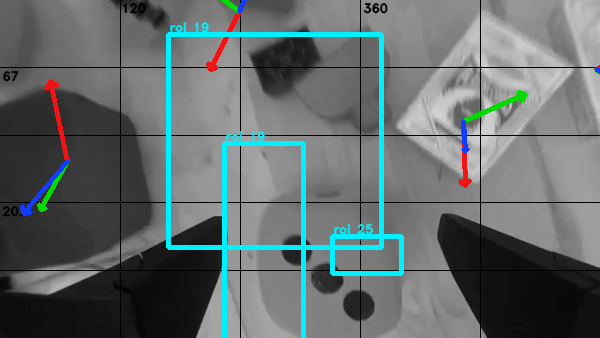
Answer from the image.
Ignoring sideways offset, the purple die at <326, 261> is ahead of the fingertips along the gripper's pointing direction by 3.8 cm.
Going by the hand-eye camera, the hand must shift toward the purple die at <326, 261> down.
